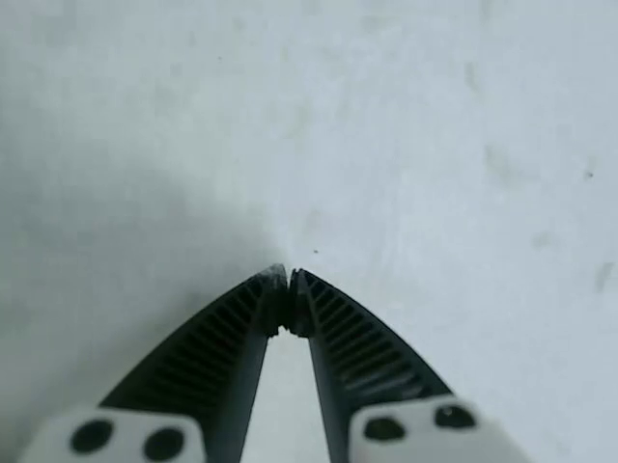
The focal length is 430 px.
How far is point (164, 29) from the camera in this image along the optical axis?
0.136 meters

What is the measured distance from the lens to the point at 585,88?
192 mm

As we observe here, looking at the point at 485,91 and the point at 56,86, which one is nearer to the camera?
the point at 56,86

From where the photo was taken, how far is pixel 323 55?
0.154 meters

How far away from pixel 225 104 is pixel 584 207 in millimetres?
158

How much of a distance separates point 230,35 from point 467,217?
0.362ft

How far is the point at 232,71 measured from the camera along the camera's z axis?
0.143 m

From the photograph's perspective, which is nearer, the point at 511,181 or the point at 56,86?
the point at 56,86

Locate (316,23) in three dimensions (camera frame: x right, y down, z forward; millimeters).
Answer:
(-1, -73, 152)

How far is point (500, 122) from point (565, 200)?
46mm

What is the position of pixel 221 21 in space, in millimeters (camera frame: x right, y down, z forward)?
(-31, -68, 142)

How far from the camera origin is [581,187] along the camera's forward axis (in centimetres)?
19.1

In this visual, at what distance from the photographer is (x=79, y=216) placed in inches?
5.14

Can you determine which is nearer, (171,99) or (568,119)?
(171,99)

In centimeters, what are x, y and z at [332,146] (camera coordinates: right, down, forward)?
(0.5, -3.1, 15.5)

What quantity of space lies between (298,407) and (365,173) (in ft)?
0.288

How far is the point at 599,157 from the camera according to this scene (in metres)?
0.195

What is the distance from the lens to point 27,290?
0.417 feet

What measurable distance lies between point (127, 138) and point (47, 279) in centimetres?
4.8

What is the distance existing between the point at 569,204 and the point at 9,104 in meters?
0.209

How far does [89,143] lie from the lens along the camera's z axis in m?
0.131
